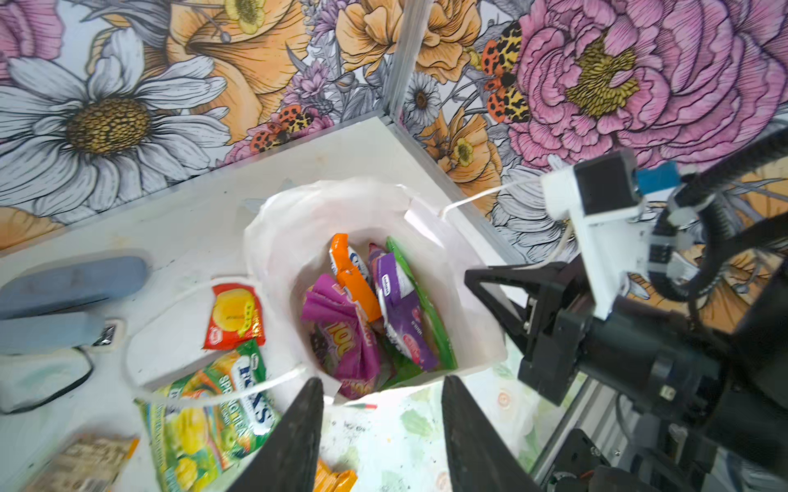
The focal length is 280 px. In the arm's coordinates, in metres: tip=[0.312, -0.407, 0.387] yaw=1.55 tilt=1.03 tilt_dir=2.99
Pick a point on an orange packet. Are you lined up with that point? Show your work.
Orange packet: at (353, 277)
Where the gripper would land if lowered straight down: (328, 415)
Offset right in the picture ≈ 0.012 m
Offset up in the picture ≈ 0.142 m
Picture right, in the arm's axes = (cos(yaw), sin(yaw)) = (cos(1.55), sin(1.55)) = (0.021, 1.000)
Picture up, in the arm's axes = (-sin(yaw), cos(yaw)) = (-1.000, 0.021)
Move = offset right × picture right + offset up × picture up = 0.012 × (0.021, 1.000) + 0.142 × (-1.000, 0.021) = (-0.142, 0.015) m
Goal = tip + move = (0.312, -0.407) + (-0.142, 0.015) = (0.170, -0.392) m
Distance to move = √((-0.142)² + 0.015²) = 0.143 m
Lined up (within 0.02 m)? 0.143 ≥ 0.02, so no
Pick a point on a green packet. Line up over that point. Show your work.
Green packet: at (429, 310)
Where the gripper would land if lowered straight down: (328, 415)
Offset right in the picture ≈ 0.107 m
Offset up in the picture ≈ 0.102 m
Picture right, in the arm's axes = (cos(yaw), sin(yaw)) = (cos(1.55), sin(1.55)) = (0.021, 1.000)
Picture up, in the arm's axes = (-sin(yaw), cos(yaw)) = (-1.000, 0.021)
Move = offset right × picture right + offset up × picture up = 0.107 × (0.021, 1.000) + 0.102 × (-1.000, 0.021) = (-0.100, 0.109) m
Goal = tip + move = (0.312, -0.407) + (-0.100, 0.109) = (0.212, -0.298) m
Distance to move = √((-0.100)² + 0.109²) = 0.148 m
Lined up before the move (within 0.02 m)? 0.148 ≥ 0.02, so no
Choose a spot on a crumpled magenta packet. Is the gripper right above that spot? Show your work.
Crumpled magenta packet: at (341, 335)
Where the gripper would land if lowered straight down: (328, 415)
Offset right in the picture ≈ 0.002 m
Offset up in the picture ≈ 0.078 m
Picture right, in the arm's axes = (cos(yaw), sin(yaw)) = (cos(1.55), sin(1.55)) = (0.021, 1.000)
Picture up, in the arm's axes = (-sin(yaw), cos(yaw)) = (-1.000, 0.021)
Move = offset right × picture right + offset up × picture up = 0.002 × (0.021, 1.000) + 0.078 × (-1.000, 0.021) = (-0.078, 0.004) m
Goal = tip + move = (0.312, -0.407) + (-0.078, 0.004) = (0.234, -0.403) m
Distance to move = √((-0.078)² + 0.004²) = 0.078 m
Lined up (within 0.02 m)? 0.078 ≥ 0.02, so no
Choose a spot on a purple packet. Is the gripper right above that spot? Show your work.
Purple packet: at (399, 310)
Where the gripper would land if lowered straight down: (328, 415)
Offset right in the picture ≈ 0.065 m
Offset up in the picture ≈ 0.096 m
Picture right, in the arm's axes = (cos(yaw), sin(yaw)) = (cos(1.55), sin(1.55)) = (0.021, 1.000)
Picture up, in the arm's axes = (-sin(yaw), cos(yaw)) = (-1.000, 0.021)
Move = offset right × picture right + offset up × picture up = 0.065 × (0.021, 1.000) + 0.096 × (-1.000, 0.021) = (-0.095, 0.067) m
Goal = tip + move = (0.312, -0.407) + (-0.095, 0.067) = (0.217, -0.340) m
Distance to move = √((-0.095)² + 0.067²) = 0.116 m
Lined up (within 0.02 m)? 0.116 ≥ 0.02, so no
